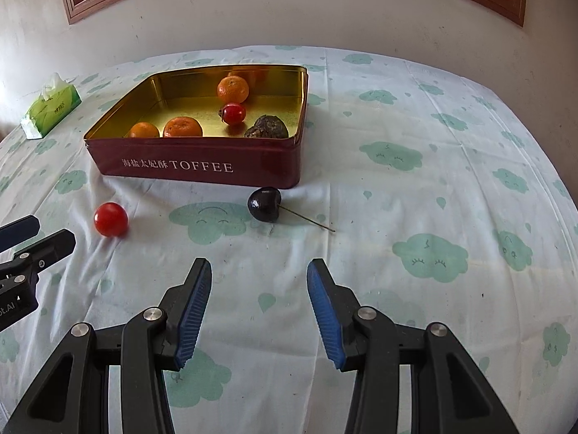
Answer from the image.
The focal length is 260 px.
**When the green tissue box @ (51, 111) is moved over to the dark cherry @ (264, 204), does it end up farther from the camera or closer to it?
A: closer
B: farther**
A: closer

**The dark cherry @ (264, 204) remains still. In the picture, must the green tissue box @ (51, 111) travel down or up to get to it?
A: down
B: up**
A: down

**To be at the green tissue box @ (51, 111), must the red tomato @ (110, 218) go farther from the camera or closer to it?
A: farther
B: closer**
A: farther

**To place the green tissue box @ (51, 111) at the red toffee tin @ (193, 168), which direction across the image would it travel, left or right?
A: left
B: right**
B: right

